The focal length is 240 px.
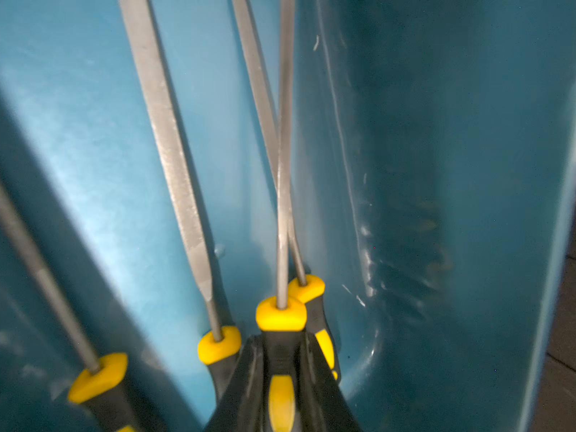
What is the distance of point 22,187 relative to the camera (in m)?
0.07

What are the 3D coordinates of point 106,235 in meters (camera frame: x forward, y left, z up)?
(0.080, 0.060, -0.006)

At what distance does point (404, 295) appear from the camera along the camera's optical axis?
4.40 inches

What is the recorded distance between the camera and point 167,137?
0.08 metres

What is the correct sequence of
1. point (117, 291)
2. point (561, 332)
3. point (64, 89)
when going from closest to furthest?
point (64, 89)
point (117, 291)
point (561, 332)

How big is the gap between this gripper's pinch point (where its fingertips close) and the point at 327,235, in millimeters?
48

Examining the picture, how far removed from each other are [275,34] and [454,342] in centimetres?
12.6

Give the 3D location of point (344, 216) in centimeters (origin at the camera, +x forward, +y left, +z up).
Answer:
(11.3, -2.6, 0.0)

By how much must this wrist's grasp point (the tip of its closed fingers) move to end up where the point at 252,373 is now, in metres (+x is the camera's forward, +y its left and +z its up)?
(-0.020, 0.011, 0.004)

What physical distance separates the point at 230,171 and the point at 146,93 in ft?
0.11

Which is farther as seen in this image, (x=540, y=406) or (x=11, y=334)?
(x=540, y=406)

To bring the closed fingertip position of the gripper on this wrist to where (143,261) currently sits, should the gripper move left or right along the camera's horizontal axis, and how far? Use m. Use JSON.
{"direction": "left", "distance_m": 0.052}

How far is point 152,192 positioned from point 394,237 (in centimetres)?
9.6

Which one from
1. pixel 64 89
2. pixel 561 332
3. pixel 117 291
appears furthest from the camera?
pixel 561 332

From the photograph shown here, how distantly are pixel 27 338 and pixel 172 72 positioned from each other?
0.09 metres

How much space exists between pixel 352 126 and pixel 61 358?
0.439 ft

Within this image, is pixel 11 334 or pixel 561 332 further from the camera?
pixel 561 332

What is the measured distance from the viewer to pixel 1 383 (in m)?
0.07

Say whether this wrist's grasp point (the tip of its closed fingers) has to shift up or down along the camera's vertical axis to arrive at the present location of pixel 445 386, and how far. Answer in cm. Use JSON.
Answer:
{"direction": "down", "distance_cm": 1.9}

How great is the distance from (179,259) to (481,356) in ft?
0.38

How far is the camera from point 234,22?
0.08 metres

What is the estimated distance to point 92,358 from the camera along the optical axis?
8.5 centimetres

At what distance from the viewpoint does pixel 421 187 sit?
8.6cm

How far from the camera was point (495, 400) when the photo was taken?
0.09 metres

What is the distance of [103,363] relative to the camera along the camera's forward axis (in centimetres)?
8.8

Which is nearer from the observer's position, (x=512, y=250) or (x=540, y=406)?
(x=512, y=250)

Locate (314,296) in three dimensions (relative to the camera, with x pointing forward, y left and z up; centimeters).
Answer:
(10.3, -1.1, -3.2)
